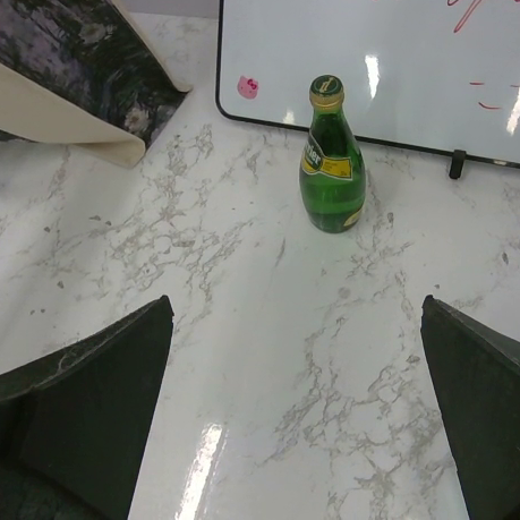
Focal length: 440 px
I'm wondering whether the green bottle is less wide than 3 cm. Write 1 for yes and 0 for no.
0
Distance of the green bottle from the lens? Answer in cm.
It's roughly 40.1 cm from the lens.
